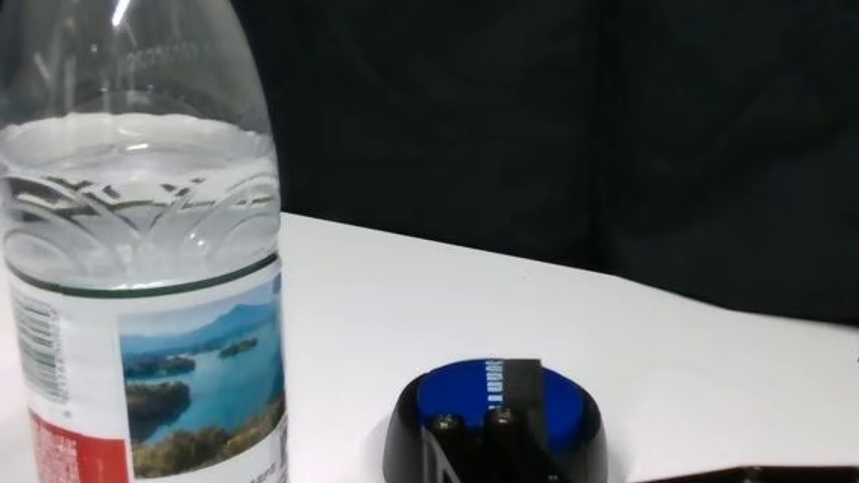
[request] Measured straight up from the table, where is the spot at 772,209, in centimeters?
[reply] ~6 cm
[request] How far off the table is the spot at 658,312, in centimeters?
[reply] ~0 cm
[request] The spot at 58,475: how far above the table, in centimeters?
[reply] ~8 cm
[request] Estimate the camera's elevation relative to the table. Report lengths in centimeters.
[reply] ~20 cm
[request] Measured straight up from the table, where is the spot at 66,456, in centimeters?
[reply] ~8 cm
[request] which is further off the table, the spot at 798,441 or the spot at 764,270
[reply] the spot at 764,270
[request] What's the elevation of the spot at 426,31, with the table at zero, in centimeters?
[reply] ~14 cm
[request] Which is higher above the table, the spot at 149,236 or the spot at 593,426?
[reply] the spot at 149,236
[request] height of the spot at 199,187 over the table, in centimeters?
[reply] ~15 cm
